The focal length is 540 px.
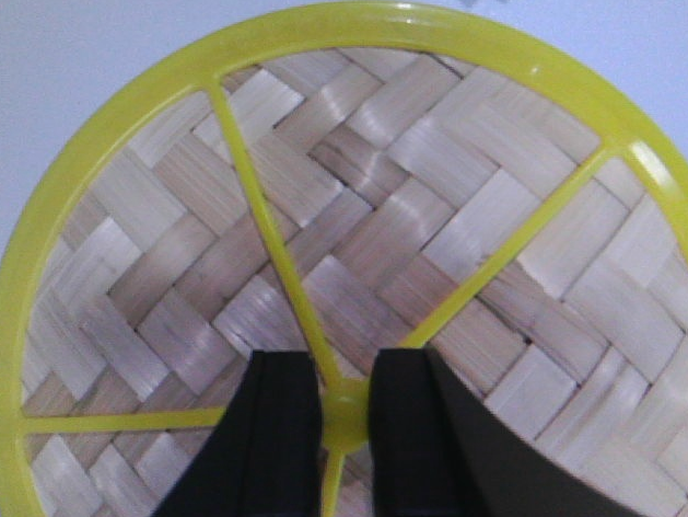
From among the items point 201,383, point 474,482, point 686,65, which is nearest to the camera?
point 474,482

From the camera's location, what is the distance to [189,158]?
5.79 inches

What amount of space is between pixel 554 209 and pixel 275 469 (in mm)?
103

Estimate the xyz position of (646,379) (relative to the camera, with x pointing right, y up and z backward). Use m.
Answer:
(0.077, -0.031, -0.140)

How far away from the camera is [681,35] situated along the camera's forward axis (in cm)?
30.7

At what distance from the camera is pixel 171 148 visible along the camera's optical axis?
0.148 meters

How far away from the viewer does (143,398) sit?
5.36 inches

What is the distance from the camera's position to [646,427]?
13.8 centimetres

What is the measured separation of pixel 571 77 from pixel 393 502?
127 millimetres

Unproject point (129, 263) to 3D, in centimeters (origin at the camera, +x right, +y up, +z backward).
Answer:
(-5.7, -0.1, -14.3)

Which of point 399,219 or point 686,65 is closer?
point 399,219

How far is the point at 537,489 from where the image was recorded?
0.070 meters

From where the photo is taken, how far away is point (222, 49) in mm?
150

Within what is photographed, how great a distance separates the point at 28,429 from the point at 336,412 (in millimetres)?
82

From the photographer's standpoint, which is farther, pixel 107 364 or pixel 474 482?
pixel 107 364

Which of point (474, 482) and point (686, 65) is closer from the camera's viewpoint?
point (474, 482)

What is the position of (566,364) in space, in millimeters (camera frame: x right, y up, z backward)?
(56, -27, -138)

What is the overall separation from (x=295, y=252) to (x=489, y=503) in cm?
8.5

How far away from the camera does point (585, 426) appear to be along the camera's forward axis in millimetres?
135

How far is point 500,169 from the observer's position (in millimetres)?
148

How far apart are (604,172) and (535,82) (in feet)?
0.104

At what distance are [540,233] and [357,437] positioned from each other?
2.81 inches

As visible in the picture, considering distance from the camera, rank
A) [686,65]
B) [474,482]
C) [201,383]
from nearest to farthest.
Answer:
[474,482] → [201,383] → [686,65]
